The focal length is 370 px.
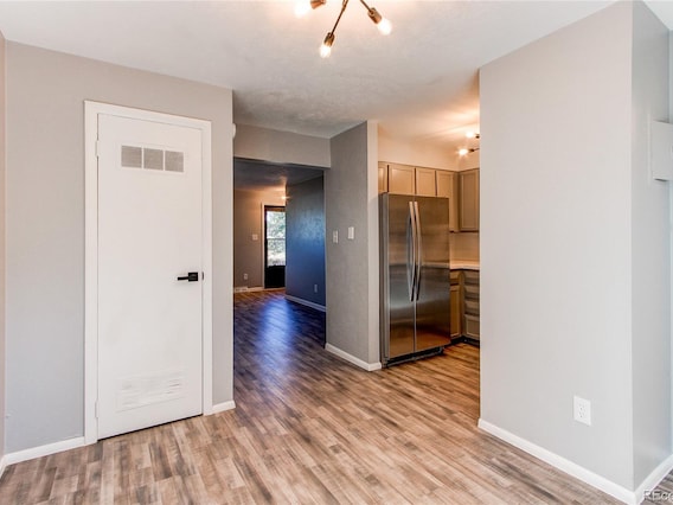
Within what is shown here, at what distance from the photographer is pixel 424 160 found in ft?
15.5

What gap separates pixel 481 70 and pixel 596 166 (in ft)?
3.50

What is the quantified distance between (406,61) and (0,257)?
2.69 metres

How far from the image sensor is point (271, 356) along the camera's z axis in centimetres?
418

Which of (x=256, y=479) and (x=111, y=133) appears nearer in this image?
(x=256, y=479)

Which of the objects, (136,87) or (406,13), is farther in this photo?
(136,87)

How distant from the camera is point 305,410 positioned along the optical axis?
282 centimetres

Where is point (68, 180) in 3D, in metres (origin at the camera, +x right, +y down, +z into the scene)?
(-1.68, -0.45, 2.34)

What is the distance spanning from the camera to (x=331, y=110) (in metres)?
3.39

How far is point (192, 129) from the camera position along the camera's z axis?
2718 mm

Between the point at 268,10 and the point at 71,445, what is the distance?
2796mm

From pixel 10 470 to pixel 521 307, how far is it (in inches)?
123

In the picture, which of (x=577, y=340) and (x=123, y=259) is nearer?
(x=577, y=340)

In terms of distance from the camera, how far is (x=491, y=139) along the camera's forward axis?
2.45m

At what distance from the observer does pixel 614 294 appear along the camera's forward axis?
1.84 m

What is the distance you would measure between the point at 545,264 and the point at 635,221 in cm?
48

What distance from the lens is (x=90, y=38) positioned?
217 centimetres

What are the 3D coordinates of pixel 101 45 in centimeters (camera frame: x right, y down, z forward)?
(-142, -125, 225)

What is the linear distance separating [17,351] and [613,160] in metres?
3.44

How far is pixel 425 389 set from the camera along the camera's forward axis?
126 inches

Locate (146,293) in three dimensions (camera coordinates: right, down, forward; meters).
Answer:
(-1.30, 0.28, 2.55)
